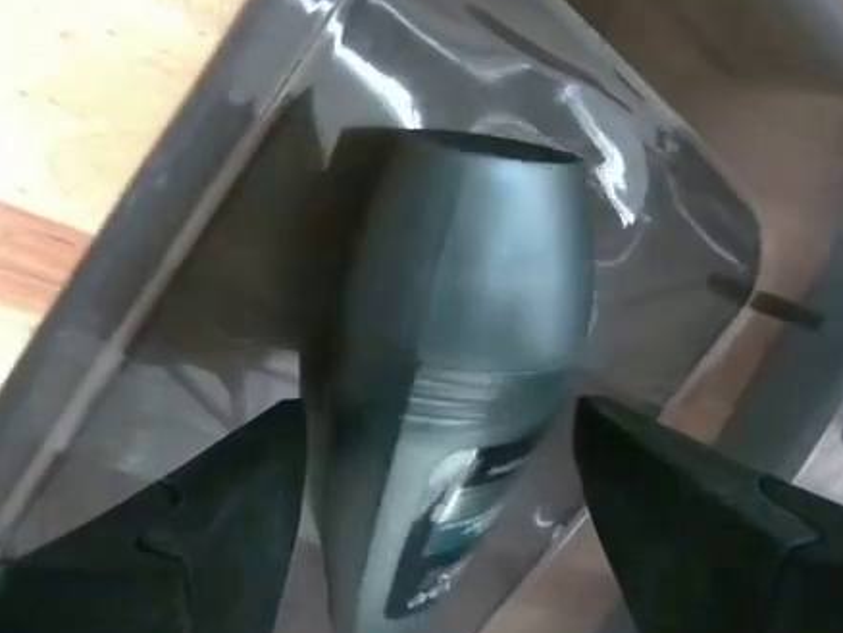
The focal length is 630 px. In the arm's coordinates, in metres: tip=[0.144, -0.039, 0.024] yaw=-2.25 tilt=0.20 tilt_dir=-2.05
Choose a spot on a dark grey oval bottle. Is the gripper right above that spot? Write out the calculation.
Dark grey oval bottle: pixel (457, 349)
Going straight down, the gripper lands at: (455, 431)
Offset right in the picture ≈ -0.006 m
Offset up in the picture ≈ 0.023 m
Picture right, in the arm's axes = (cos(yaw), sin(yaw)) = (cos(-2.25), sin(-2.25)) = (-0.628, -0.778)
Picture up, in the arm's axes = (-sin(yaw), cos(yaw)) = (0.778, -0.628)
Move = offset right * picture right + offset up * picture up = -0.006 * (-0.628, -0.778) + 0.023 * (0.778, -0.628) = (0.022, -0.010) m
Target = tip + move = (0.144, -0.039) + (0.022, -0.010) = (0.166, -0.049) m
Distance to move = sqrt(0.022^2 + (-0.010)^2) = 0.024 m
Lined up (within 0.02 m)? 0.024 >= 0.02, so no
